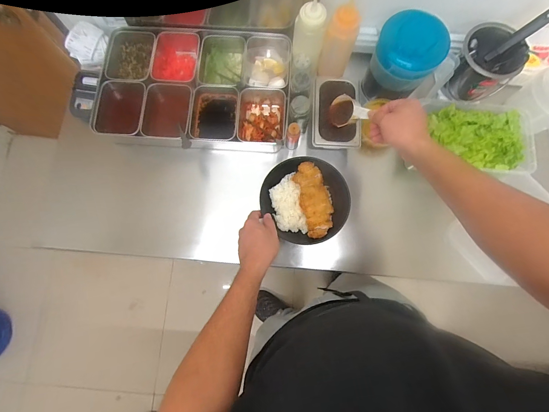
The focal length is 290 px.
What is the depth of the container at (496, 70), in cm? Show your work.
Edge pixels: (506, 24), (473, 102)
Actual size ≈ 18.9 cm
Apparent size = sqrt((506 - 473)^2 + (102 - 24)^2) = 85 px
Depth = focal length * actual size / apparent size = 290 * 18.9 / 85 = 64.5 cm
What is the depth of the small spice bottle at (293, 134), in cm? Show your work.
Edge pixels: (295, 122), (291, 149)
Actual size ≈ 6.2 cm
Apparent size = sqrt((295 - 291)^2 + (149 - 122)^2) = 27 px
Depth = focal length * actual size / apparent size = 290 * 6.2 / 27 = 66.6 cm
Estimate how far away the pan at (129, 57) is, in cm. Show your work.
Edge pixels: (105, 55), (152, 55)
Actual size ≈ 11.4 cm
Apparent size = 152 - 105 = 47 px
Depth = focal length * actual size / apparent size = 290 * 11.4 / 47 = 70.3 cm
